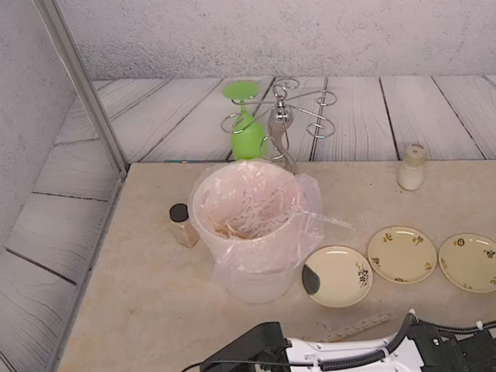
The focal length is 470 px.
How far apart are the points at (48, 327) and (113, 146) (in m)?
0.468
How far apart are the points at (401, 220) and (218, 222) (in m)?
0.446
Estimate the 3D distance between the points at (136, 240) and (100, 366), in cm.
29.1
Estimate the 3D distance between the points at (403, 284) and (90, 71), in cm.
84.0
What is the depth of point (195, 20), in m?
0.974
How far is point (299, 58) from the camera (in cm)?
104.7
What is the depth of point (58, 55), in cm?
98.6
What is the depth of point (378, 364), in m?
0.531
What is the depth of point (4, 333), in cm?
81.1
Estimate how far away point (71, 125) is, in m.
1.040
